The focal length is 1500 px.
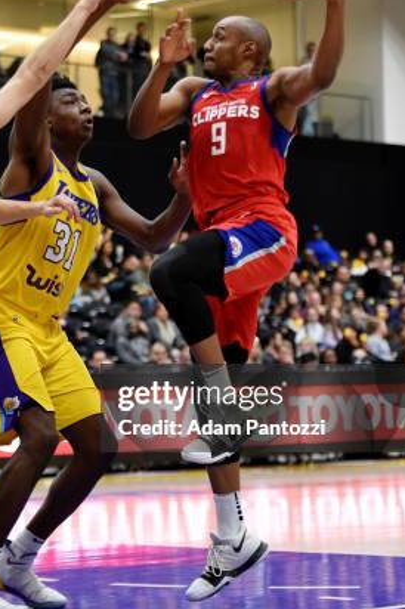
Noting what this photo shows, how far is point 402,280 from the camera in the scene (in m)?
25.0

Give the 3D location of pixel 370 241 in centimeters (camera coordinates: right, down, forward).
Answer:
(298, -112, 2669)

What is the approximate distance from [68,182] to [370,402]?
482 inches

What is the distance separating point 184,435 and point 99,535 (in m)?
6.74

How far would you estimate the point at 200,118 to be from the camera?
7.01 metres

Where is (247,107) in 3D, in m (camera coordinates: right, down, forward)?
(0.21, -0.90, 6.86)

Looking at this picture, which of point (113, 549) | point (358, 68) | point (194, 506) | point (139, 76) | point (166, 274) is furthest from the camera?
point (358, 68)

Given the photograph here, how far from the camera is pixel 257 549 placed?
22.6 feet

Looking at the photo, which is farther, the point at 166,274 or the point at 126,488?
the point at 126,488

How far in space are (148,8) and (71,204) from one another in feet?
75.0

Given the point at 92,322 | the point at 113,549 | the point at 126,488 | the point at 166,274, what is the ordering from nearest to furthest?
the point at 166,274 → the point at 113,549 → the point at 126,488 → the point at 92,322

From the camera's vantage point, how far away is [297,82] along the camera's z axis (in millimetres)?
6674

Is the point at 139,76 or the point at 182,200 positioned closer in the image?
the point at 182,200

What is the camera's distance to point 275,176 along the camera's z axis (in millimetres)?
6951

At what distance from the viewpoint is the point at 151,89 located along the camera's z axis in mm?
6933

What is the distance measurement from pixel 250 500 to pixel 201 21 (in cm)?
1966

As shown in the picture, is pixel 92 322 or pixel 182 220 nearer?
pixel 182 220

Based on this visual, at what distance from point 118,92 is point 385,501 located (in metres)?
12.9

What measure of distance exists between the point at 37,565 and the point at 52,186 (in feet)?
8.63

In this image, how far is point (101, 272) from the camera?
20.2 meters

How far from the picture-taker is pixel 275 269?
22.2 feet

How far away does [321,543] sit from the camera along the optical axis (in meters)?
9.44

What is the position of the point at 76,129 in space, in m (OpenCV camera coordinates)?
(-0.59, -0.81, 6.94)
